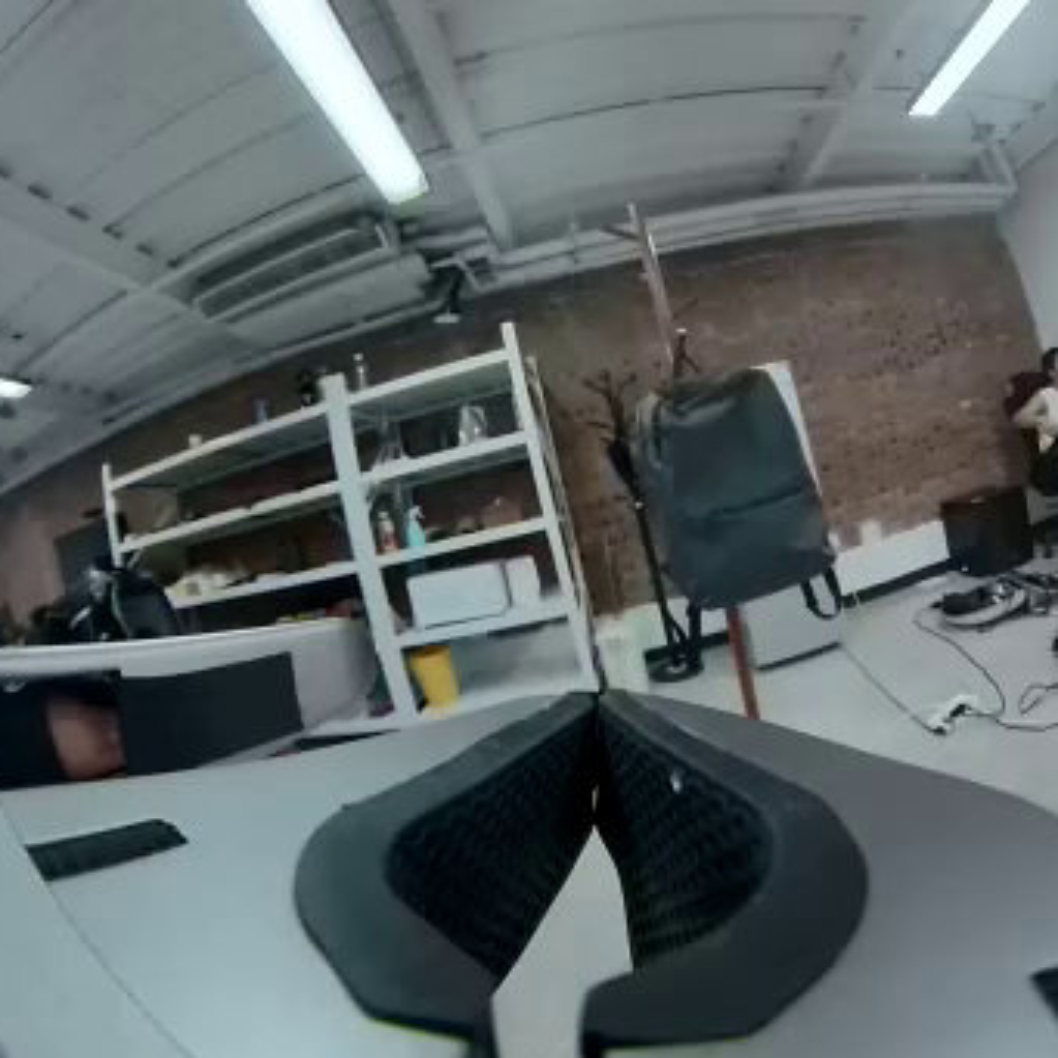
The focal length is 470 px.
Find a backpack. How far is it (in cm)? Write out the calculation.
Location: (736, 494)
Edge pixels: (700, 375), (756, 598)
Apparent size = sqrt((756 - 700)^2 + (598 - 375)^2) = 230 px
Physical size ≈ 39.8 cm
Distance from the camera = focal length * physical size / apparent size = 470 * 39.8 / 230 = 81.3 cm
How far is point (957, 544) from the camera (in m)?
2.517
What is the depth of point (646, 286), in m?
2.782
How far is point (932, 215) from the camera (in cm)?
270.7
